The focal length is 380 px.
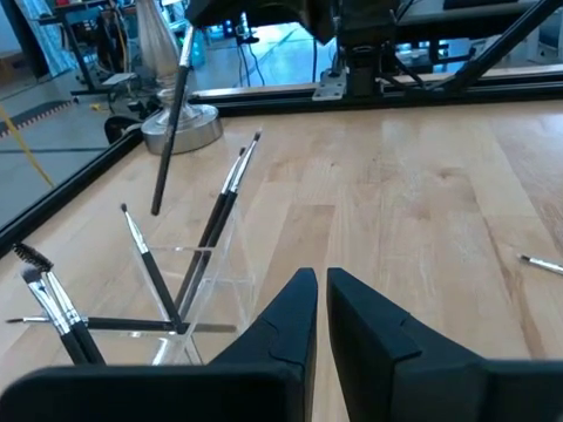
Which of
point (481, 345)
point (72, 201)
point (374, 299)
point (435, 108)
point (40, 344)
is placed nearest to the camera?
point (374, 299)

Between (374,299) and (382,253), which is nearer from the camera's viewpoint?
(374,299)

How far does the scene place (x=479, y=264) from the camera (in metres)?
0.322

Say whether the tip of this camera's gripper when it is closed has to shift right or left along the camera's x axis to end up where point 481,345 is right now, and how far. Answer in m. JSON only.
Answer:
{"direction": "right", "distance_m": 0.127}

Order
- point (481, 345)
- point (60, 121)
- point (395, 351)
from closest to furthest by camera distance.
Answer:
point (395, 351)
point (481, 345)
point (60, 121)

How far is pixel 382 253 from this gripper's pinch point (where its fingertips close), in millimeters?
256

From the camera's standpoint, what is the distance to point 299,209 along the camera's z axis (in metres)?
0.435

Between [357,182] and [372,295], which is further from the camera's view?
[357,182]

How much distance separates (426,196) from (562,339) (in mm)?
199

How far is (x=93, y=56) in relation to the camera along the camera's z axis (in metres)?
4.163

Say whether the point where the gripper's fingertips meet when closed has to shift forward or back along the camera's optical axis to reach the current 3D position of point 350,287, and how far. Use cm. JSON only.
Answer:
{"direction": "back", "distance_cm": 2.0}

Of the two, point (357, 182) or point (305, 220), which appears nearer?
point (305, 220)

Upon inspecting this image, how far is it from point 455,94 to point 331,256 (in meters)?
0.441

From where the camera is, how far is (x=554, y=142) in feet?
1.598

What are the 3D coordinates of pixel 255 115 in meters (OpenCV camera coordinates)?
(-0.051, -0.183, 0.733)

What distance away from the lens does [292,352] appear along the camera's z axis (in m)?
0.060

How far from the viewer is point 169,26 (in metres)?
0.556

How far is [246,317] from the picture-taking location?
30.8cm

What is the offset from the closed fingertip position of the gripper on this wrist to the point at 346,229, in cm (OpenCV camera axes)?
(5.7, -0.2, 28.1)

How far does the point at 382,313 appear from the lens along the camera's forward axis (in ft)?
0.244

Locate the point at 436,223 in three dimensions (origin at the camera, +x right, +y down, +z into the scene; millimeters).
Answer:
(155, 12, 379)

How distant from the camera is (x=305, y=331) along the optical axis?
6.8cm

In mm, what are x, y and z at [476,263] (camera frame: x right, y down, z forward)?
(167, 45, 324)

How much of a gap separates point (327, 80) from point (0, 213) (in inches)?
100.52

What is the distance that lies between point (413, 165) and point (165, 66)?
15.20 inches

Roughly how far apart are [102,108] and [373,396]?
14.628 feet

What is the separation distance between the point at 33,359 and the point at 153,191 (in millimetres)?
268
